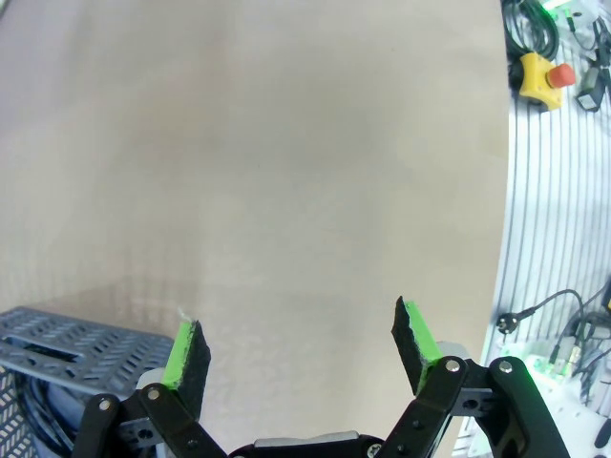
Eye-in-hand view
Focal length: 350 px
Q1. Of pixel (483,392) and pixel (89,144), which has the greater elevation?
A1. Pixel (483,392).

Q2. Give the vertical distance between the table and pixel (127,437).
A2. About 21.1 cm.

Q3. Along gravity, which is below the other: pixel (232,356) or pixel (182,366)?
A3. Pixel (232,356).

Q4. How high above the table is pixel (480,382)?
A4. About 21.6 cm.

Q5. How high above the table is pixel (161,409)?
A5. About 21.2 cm.

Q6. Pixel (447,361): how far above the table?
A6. About 20.9 cm.

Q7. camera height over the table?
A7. About 29.4 cm.

